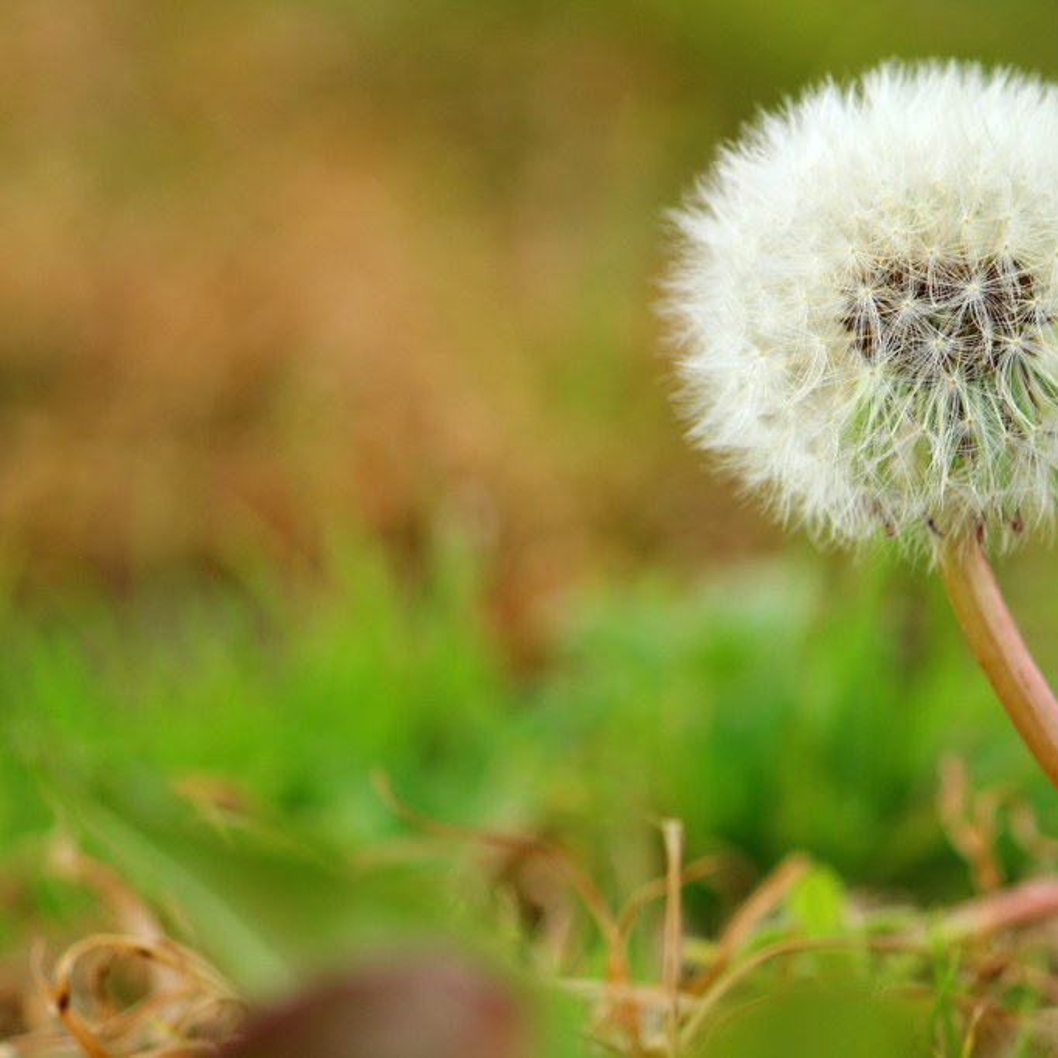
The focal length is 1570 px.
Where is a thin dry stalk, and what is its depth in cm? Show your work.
Position in the image: (672, 925)
Endpoints: (672, 1054), (674, 819)
Size in the image = sqrt((674 - 672)^2 + (1054 - 819)^2) = 235 px
Actual size: about 2.0 cm
Distance from the camera = focal length * actual size / size in the image = 1570 * 2.0 / 235 = 13.4 cm
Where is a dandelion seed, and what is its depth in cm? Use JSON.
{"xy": [940, 303], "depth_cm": 11.1}
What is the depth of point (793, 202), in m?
0.115
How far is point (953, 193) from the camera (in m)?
0.112
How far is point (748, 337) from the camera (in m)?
0.118
